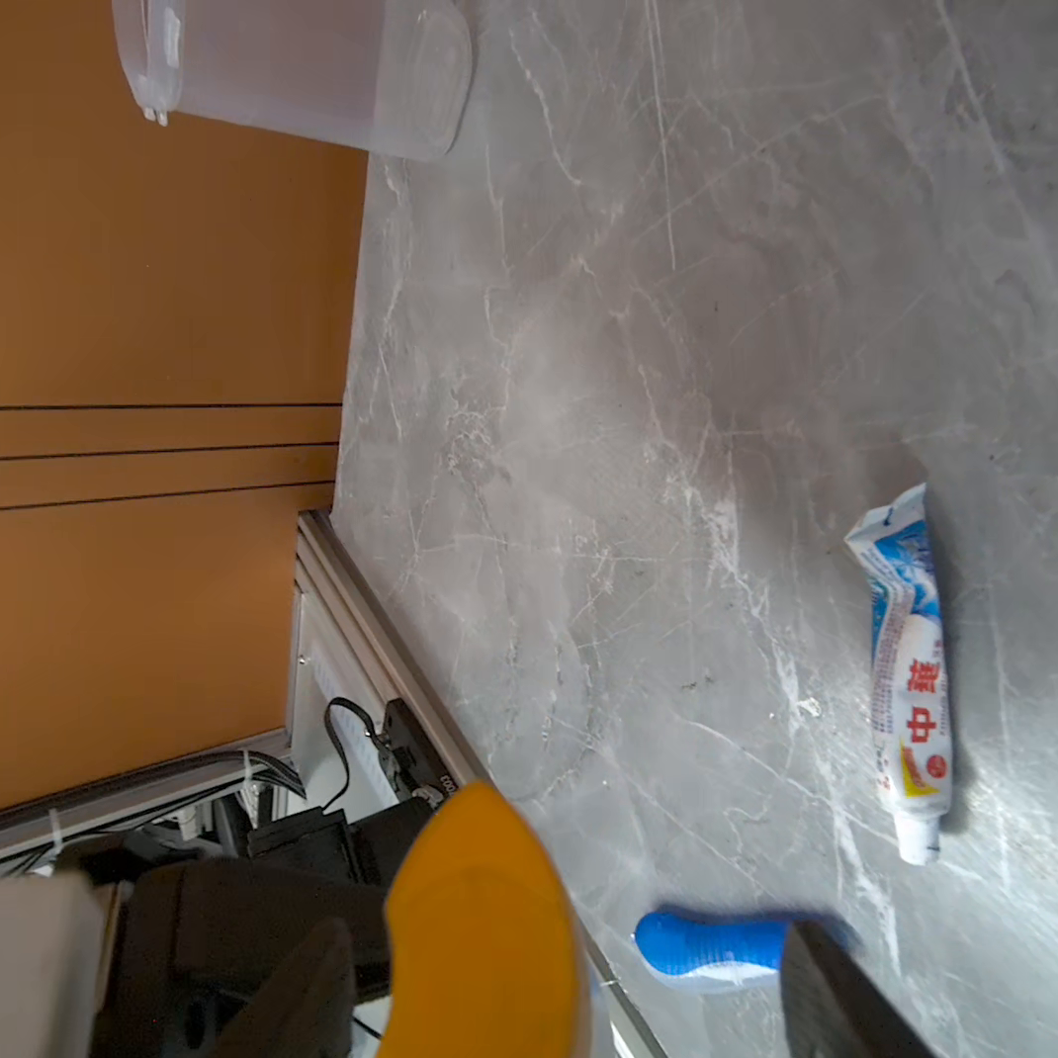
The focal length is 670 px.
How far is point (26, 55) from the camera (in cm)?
35.7
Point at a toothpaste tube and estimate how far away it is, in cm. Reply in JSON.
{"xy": [886, 537], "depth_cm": 18.4}
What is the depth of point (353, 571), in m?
0.554
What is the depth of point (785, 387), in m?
0.221
